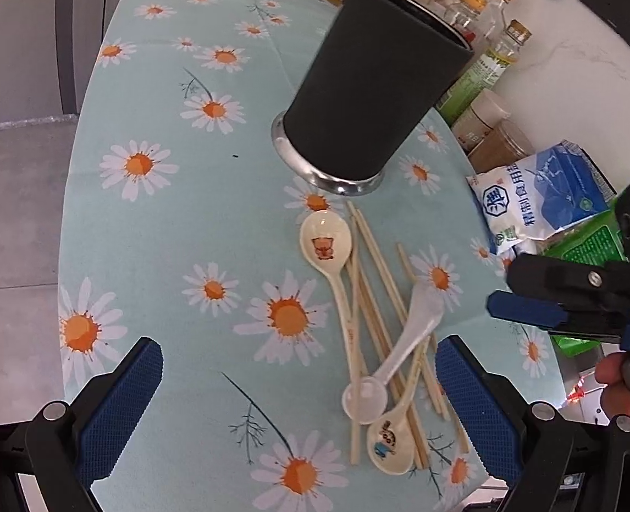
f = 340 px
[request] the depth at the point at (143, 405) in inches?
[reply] 3.5in.
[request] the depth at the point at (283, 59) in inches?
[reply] 14.9in.
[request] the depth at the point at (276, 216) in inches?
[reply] 10.2in.
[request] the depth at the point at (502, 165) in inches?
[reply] 15.3in.
